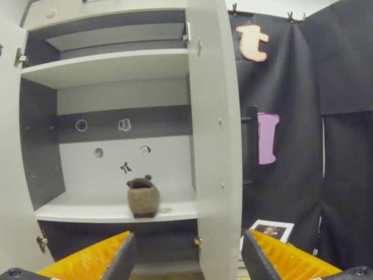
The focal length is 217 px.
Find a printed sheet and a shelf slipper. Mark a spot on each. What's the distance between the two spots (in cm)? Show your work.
Printed sheet: pixel (272, 230), depth ≈ 76.6 cm
Shelf slipper: pixel (143, 197), depth ≈ 50.6 cm
Gap in the image plane ≈ 50.9 cm
Depth gap = 76.6 - 50.6 = 26.0 cm
Total distance = √(gap in the image plane² + depth gap²) = √(50.9² + 26.0²) = 57.2 cm
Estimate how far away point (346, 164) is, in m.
0.946
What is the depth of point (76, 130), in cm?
75.4
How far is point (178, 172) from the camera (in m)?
0.820
